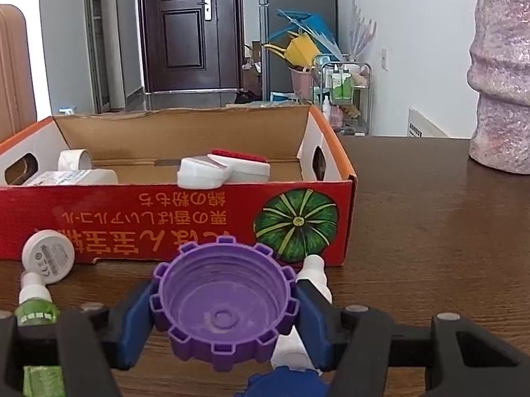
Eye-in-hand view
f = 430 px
1. Considering the gripper fingers open to 10 centimetres, is the purple cap at pixel 224,300 narrow enough to fit between them? (yes/no)
yes
2. Direction check: does moving the green spray bottle to the purple cap at pixel 224,300 mean going left or right in the image?
right
3. The green spray bottle won't move. To reach it, does the purple cap at pixel 224,300 go up or down in the image?
down
